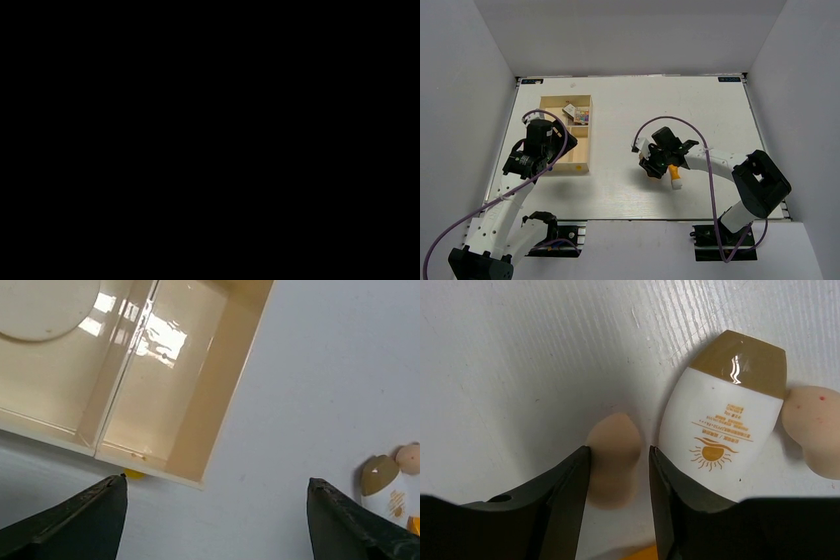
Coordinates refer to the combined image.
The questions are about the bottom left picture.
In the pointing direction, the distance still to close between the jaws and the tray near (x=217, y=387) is 5.4 inches.
